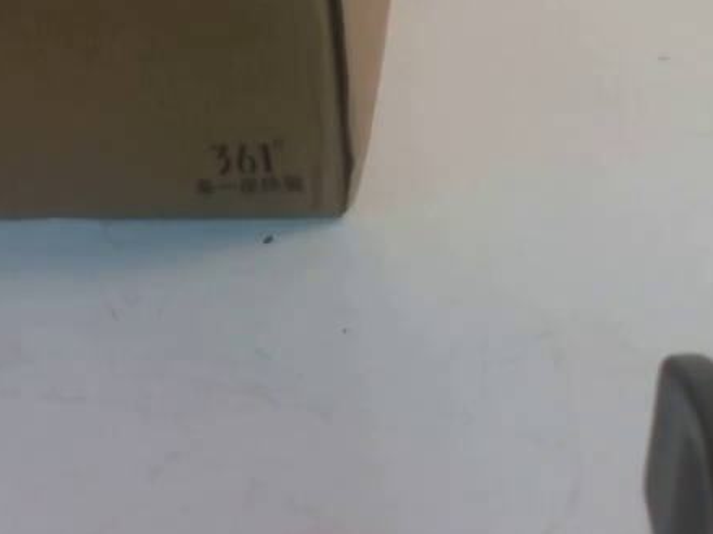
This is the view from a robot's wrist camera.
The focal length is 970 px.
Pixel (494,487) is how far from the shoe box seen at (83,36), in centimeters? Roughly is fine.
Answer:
17
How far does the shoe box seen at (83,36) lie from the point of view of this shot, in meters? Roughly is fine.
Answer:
0.28
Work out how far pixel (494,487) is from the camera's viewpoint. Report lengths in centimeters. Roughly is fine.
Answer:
25
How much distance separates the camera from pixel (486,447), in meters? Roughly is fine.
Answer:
0.26
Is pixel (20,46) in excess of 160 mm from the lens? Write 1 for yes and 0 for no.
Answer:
1
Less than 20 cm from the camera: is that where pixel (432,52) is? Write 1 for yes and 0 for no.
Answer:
0
